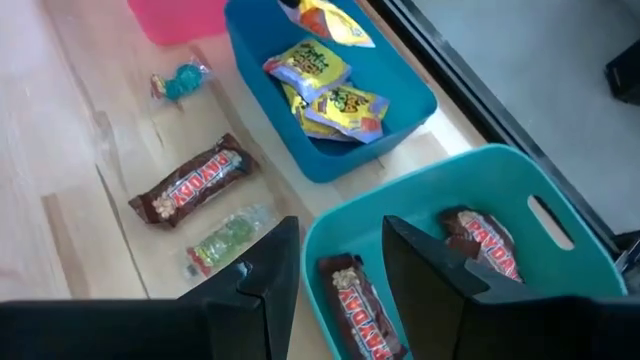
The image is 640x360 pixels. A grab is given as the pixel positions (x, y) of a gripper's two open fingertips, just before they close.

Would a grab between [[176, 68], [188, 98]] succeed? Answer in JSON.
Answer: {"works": true}

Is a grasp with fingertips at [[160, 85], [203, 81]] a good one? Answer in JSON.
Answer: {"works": false, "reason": "too_narrow"}

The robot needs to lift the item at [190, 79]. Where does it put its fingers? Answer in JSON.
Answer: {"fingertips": [[168, 60], [193, 110]]}

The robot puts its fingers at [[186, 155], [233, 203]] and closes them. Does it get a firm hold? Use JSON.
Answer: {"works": true}

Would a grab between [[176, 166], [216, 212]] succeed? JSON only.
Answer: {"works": true}

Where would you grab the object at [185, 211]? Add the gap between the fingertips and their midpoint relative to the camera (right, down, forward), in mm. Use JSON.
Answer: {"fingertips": [[181, 161], [222, 209]], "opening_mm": 57, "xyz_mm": [-100, 5, 278]}

